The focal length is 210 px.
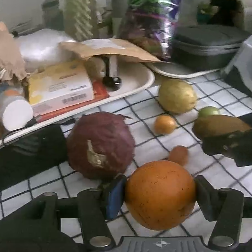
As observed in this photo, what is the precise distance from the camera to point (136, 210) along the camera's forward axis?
12.2 centimetres

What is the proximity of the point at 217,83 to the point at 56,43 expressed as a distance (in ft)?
1.104

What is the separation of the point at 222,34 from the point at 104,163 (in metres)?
0.385

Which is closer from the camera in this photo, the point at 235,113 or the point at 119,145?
the point at 119,145

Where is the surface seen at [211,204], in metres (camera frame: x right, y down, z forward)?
(0.044, 0.042, 0.097)

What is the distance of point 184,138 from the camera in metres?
0.286

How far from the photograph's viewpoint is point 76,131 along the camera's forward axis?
0.702 ft

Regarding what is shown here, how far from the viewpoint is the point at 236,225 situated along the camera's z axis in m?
0.062

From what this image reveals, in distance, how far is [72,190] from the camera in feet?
0.770

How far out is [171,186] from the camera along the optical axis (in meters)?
0.118

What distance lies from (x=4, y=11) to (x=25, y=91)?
2.089ft

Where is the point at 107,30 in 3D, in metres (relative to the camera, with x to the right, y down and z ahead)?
(-0.078, -0.350, 0.711)

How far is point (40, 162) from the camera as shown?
260mm

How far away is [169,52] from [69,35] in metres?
0.218

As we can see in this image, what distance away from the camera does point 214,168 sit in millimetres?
244

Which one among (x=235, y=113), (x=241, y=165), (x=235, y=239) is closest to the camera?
(x=235, y=239)

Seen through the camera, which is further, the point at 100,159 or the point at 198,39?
the point at 198,39

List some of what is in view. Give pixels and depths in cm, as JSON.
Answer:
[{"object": "cluttered white tray", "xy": [135, 86], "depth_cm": 38.1}]
